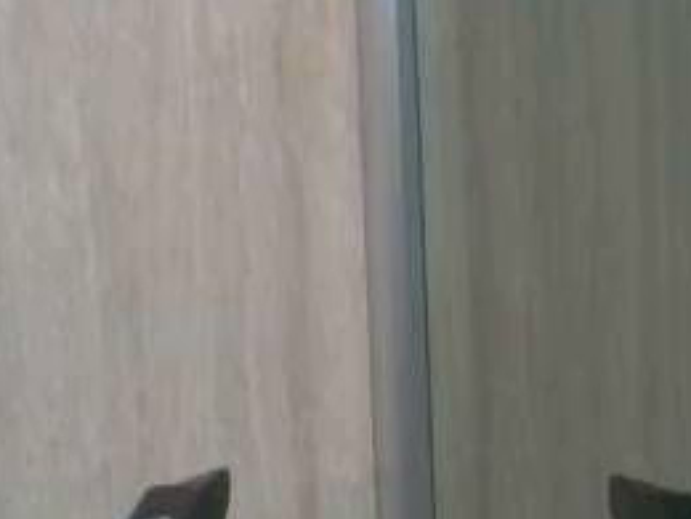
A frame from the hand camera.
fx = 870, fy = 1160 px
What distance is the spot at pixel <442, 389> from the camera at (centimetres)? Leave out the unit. 71.6
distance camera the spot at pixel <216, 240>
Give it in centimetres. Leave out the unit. 61.7
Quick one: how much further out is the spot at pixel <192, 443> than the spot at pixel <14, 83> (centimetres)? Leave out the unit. 10.0
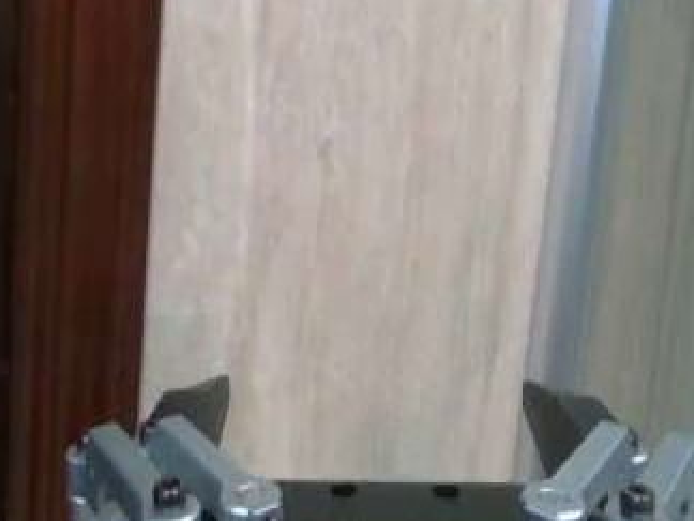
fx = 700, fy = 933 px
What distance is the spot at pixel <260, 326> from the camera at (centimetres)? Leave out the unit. 45.4
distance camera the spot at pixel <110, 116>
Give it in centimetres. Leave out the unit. 33.0
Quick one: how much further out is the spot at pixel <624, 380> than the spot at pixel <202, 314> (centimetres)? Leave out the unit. 29.7
